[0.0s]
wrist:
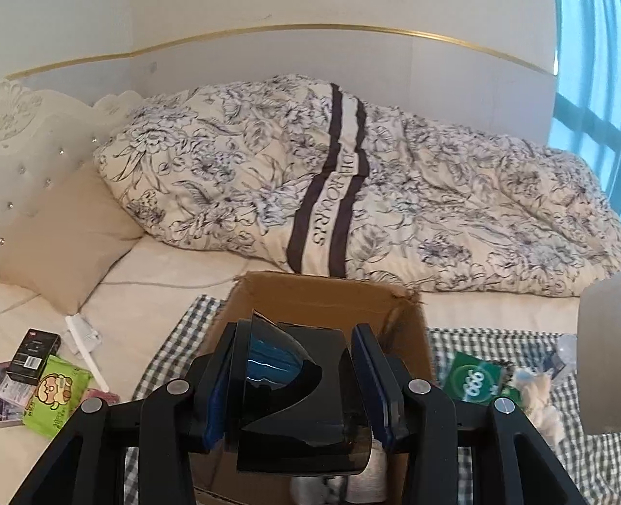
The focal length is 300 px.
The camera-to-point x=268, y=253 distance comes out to 610 millimetres.
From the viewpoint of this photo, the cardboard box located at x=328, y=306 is 383 millimetres away.
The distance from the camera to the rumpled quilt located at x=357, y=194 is 725 millimetres.
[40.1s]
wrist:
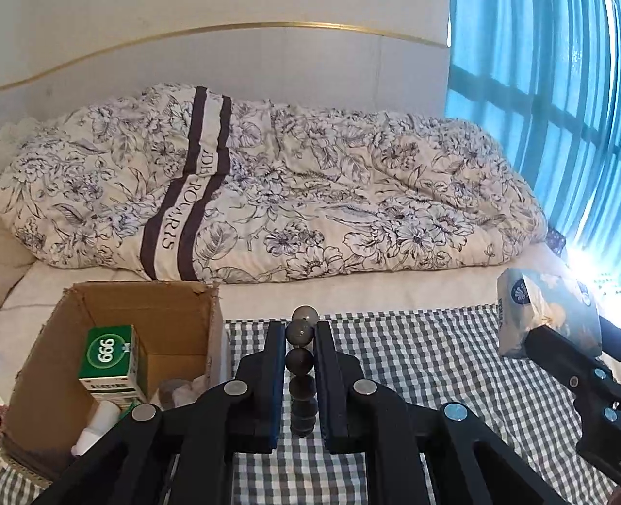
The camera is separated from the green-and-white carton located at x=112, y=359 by 305 millimetres.
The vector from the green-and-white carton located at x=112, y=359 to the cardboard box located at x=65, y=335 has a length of 76 millimetres.
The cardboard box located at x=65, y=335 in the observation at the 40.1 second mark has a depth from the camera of 283 millimetres.
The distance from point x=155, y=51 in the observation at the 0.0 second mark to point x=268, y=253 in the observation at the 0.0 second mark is 1311 millimetres.
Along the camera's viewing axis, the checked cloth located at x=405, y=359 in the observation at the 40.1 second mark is 435 millimetres out.
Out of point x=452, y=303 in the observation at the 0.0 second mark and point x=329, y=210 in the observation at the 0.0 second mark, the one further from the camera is point x=329, y=210 in the observation at the 0.0 second mark.
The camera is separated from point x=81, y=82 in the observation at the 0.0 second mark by 847 millimetres.
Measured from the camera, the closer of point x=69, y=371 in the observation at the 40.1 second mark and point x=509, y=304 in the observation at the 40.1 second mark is point x=509, y=304 in the observation at the 40.1 second mark.
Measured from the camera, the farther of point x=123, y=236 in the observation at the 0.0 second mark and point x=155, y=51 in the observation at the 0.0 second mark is point x=155, y=51 in the observation at the 0.0 second mark.
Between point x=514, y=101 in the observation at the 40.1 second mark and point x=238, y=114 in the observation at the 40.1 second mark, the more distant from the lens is point x=514, y=101 in the observation at the 40.1 second mark.
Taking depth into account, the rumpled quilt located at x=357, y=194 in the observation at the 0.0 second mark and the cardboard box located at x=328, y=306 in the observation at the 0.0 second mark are 414 millimetres apart.
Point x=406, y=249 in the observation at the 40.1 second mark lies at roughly 584 millimetres from the camera.
